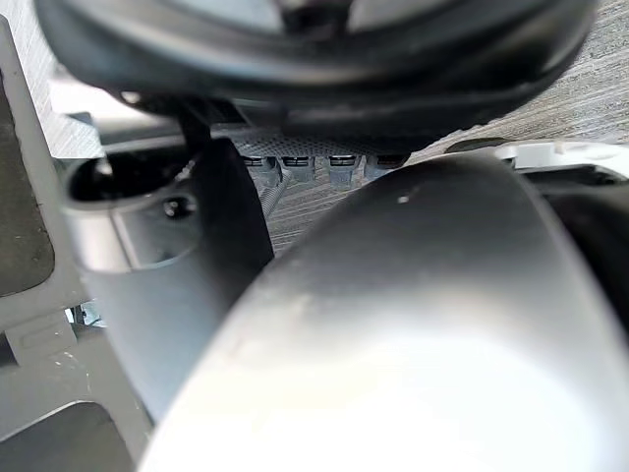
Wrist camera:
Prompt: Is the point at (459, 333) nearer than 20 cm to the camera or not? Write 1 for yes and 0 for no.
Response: 1

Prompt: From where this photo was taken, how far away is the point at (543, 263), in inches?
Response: 2.7

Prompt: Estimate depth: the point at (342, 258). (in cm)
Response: 8.6

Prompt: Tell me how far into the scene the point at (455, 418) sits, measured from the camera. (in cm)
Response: 6.7

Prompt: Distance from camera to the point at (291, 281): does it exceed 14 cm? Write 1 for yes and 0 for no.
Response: 0

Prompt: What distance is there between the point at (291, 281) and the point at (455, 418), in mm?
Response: 48

